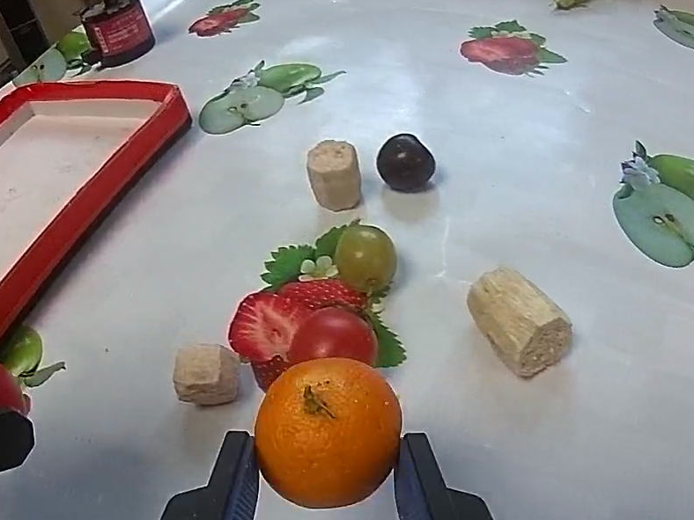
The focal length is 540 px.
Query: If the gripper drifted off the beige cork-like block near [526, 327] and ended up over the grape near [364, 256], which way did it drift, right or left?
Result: Left.
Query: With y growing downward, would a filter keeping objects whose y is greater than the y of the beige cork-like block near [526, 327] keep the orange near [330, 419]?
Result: Yes.
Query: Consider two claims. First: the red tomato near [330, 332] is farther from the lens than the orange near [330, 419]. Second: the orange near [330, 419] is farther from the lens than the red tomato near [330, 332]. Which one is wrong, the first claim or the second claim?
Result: The second claim.
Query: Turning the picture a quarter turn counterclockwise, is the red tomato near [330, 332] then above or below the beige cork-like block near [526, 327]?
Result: Below.
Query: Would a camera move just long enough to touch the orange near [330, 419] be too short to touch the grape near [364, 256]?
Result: Yes.
